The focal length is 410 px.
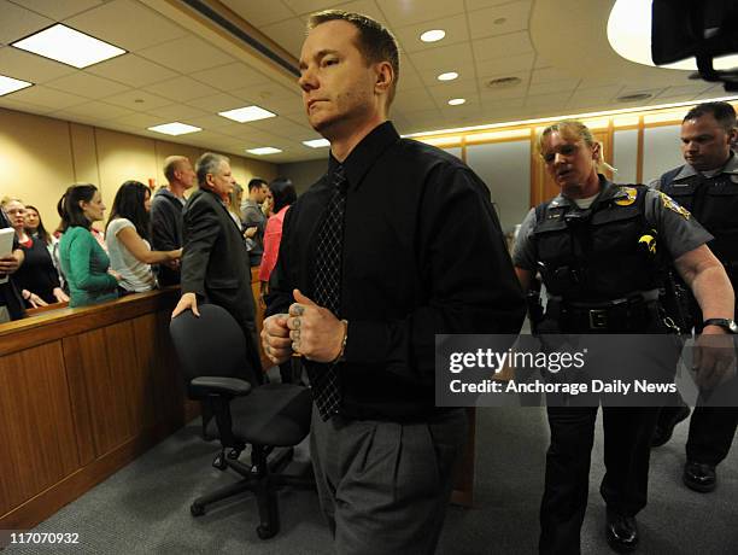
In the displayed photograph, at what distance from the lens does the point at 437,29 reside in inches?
149

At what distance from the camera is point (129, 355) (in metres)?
2.34

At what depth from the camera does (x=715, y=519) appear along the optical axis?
5.64ft

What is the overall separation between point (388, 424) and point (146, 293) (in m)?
2.25

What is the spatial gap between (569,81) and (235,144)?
6119mm

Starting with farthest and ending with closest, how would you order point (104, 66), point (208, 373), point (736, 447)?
point (104, 66), point (736, 447), point (208, 373)

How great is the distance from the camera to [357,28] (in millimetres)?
801

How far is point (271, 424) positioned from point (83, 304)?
4.61ft

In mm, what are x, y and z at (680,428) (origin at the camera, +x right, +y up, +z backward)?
(1904, -925, -2502)

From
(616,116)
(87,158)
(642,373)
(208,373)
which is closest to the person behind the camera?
(642,373)

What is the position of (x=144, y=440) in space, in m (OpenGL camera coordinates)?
(-1.32, -0.96, -2.40)

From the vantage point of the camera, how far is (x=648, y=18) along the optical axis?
15.0ft

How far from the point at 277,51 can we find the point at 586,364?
13.7 ft

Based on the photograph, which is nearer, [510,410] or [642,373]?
[642,373]

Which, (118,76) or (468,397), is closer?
(468,397)

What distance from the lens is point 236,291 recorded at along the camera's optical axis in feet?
8.02

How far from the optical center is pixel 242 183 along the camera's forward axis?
10.0 meters

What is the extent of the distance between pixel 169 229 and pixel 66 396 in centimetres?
127

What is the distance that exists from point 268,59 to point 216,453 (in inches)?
151

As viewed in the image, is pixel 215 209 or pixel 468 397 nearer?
pixel 468 397

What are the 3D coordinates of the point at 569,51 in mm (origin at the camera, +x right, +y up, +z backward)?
(2195, 2471, -4477)

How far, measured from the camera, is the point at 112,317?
7.37ft

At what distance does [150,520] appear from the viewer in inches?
72.4
